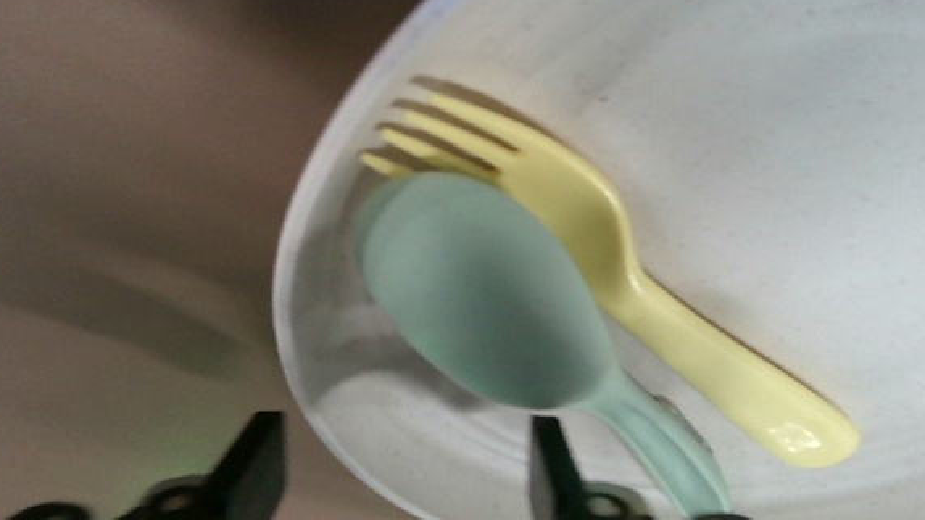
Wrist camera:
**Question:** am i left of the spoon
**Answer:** yep

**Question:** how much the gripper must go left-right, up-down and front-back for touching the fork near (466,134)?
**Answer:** 0.6 inches right, 3.3 inches up, 2.1 inches back

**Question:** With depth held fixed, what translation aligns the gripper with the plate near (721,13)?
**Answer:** 2.1 inches right, 4.0 inches up

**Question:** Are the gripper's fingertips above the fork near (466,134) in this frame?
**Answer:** nope

